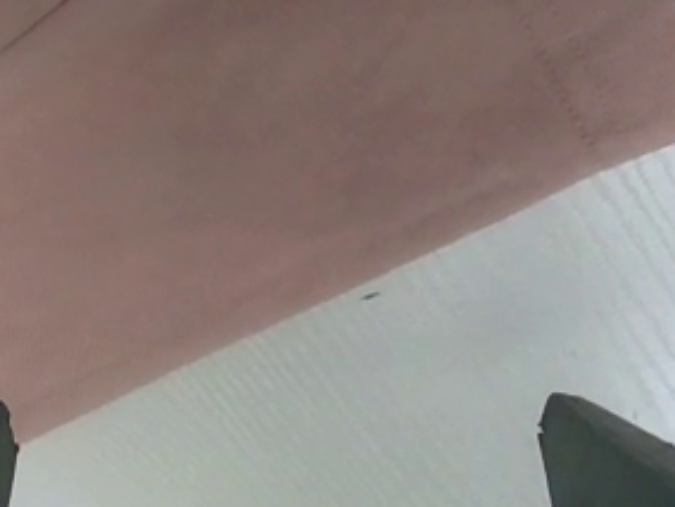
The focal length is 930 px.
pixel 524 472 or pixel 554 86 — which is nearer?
pixel 554 86

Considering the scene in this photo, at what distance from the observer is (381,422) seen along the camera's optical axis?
0.265 m

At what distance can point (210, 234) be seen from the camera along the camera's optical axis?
0.244 meters

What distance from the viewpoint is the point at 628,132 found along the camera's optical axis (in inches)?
8.50

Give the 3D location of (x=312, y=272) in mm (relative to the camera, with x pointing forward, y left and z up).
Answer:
(243, 7, -5)

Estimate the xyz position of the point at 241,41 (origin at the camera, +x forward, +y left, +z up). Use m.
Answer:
(0.221, 0.023, 0.049)

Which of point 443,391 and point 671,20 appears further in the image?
point 443,391

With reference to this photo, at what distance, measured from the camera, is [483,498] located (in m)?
0.272

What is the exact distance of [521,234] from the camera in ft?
0.759

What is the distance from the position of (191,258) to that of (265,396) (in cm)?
4.7

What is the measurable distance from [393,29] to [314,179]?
0.041m

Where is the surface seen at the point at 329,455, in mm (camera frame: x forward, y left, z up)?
(274, 3, -59)

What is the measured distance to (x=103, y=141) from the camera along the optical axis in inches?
9.40

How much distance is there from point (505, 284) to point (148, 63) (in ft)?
0.337

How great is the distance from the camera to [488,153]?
0.729ft

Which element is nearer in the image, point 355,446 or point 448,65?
point 448,65

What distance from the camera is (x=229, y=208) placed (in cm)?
24.0

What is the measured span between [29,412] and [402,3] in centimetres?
16.2

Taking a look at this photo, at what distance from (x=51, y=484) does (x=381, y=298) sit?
0.129 meters

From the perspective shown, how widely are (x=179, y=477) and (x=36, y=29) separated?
0.138 meters

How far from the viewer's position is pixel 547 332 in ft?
0.797
